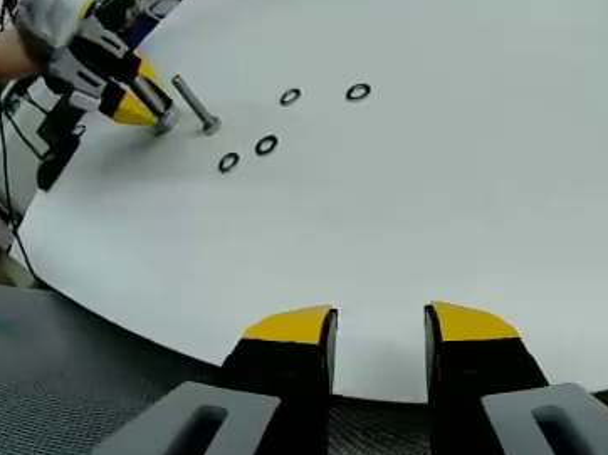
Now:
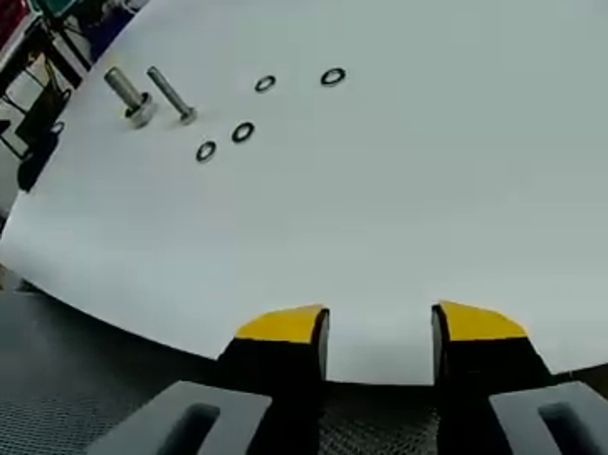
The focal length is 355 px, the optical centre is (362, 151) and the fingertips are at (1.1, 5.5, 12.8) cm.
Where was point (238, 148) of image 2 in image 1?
[261, 160]
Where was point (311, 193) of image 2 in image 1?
[333, 207]
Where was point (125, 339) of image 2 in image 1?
[137, 344]
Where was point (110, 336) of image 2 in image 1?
[122, 340]
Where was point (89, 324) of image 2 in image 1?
[103, 327]
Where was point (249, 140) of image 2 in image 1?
[272, 152]
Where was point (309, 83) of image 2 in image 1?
[335, 97]
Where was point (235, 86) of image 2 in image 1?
[261, 98]
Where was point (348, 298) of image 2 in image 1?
[361, 307]
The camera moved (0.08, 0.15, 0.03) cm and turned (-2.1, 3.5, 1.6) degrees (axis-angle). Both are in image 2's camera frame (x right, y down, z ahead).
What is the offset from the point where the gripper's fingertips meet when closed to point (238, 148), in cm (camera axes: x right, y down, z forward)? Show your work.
In image 1: (261, 160)
Lens distortion: small
With the camera's turn undone = (261, 160) rotated by (2.1, -3.5, -1.6) degrees = (237, 150)
Parallax in y = 150 - 148 = 2 px, too small to triangulate
Estimated depth ≈ 24.5 cm
Right of the camera ≈ -9.0 cm
Down from the camera ≈ -0.2 cm
Offset = (right, down, depth) - fingertips = (-9.0, -0.2, 24.5) - (1.1, 5.5, 12.8) = (-10.1, -5.7, 11.7) cm
Between the fingers? no
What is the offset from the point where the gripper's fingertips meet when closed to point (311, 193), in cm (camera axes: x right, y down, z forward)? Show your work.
In image 1: (333, 207)
Lens distortion: small
With the camera's turn undone = (333, 207) rotated by (2.1, -3.5, -1.6) degrees = (313, 195)
Parallax in x = 313 - 311 = 2 px, too small to triangulate
Estimated depth ≈ 19.9 cm
Right of the camera = (x - centre x) * depth / focal length = (311 - 362) * 19.9 / 355 = -2.9 cm
Down from the camera = (y - centre y) * depth / focal length = (193 - 151) * 19.9 / 355 = 2.4 cm
Offset = (right, down, depth) - fingertips = (-2.9, 2.4, 19.9) - (1.1, 5.5, 12.8) = (-4.0, -3.1, 7.1) cm
Between the fingers? no
